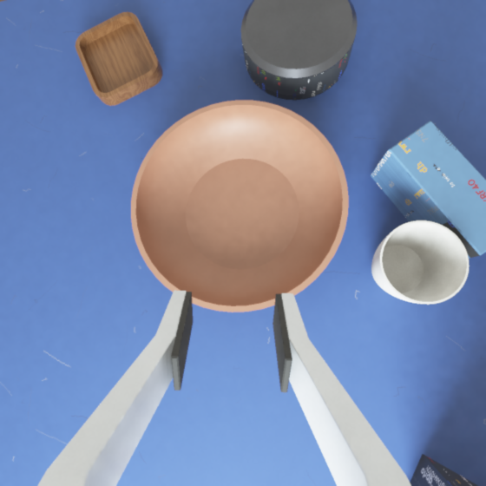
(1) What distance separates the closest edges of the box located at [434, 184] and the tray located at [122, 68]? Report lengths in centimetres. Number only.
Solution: 19.4
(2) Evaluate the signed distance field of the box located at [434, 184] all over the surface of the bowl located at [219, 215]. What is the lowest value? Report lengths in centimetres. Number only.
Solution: 2.8
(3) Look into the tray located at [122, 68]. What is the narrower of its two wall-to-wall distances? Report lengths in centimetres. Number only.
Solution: 5.2
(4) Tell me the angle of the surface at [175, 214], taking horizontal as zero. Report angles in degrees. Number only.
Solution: 31
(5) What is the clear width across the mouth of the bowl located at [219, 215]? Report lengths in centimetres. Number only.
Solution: 13.9
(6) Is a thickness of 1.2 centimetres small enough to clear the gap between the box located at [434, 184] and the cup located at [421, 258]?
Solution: nope
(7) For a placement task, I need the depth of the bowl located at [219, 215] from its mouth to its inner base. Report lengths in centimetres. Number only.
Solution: 3.1
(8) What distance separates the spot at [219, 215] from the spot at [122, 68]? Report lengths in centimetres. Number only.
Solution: 16.1
